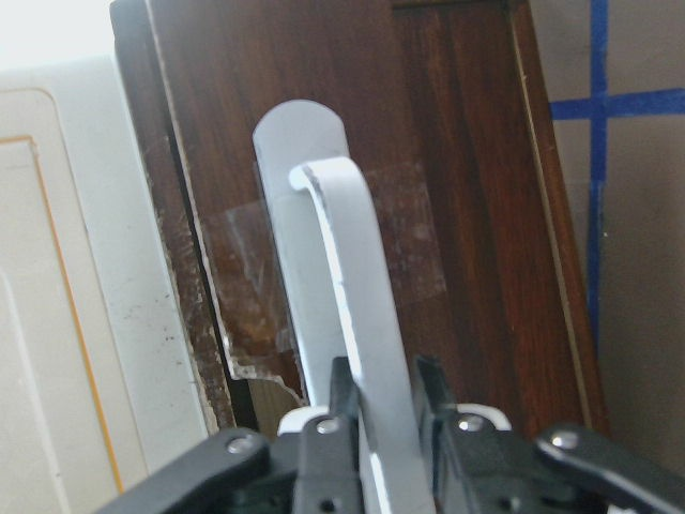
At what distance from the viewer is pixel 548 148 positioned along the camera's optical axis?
0.267m

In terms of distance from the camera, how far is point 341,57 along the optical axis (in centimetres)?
17.9

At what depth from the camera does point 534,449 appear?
107 mm

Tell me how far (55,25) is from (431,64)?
16.8 cm

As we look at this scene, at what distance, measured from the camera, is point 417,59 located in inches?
9.74

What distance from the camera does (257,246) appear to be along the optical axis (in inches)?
6.61

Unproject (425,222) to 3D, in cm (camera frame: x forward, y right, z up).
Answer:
(19.3, 2.8, 1.3)

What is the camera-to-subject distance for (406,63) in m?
0.246

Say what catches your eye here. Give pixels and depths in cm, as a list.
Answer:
- handle (343, 267): 13.0 cm

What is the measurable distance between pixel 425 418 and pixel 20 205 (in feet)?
0.583

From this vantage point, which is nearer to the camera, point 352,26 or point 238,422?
point 352,26

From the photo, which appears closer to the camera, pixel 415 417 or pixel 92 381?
pixel 415 417

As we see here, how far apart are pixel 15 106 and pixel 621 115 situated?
26.2 cm

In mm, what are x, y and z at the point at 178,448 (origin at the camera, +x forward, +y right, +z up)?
(216, -75, -83)

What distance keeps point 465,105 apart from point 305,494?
0.218 metres

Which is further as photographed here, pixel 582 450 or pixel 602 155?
pixel 602 155

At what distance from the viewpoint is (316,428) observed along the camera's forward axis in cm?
10.8

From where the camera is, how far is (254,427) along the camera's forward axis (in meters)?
0.221
